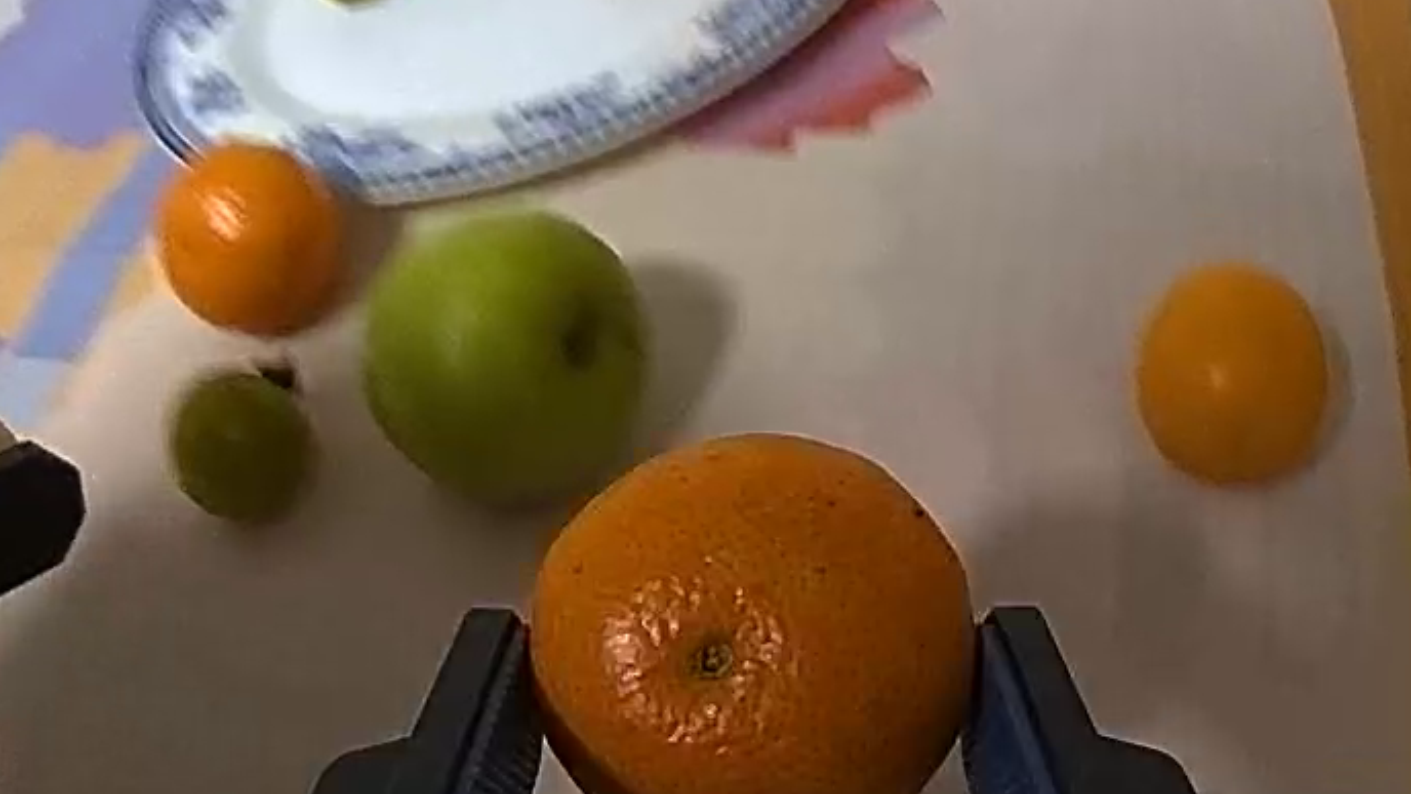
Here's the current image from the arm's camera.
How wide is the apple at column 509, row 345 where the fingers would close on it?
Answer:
5 centimetres.
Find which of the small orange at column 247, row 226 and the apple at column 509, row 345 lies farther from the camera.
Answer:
The small orange.
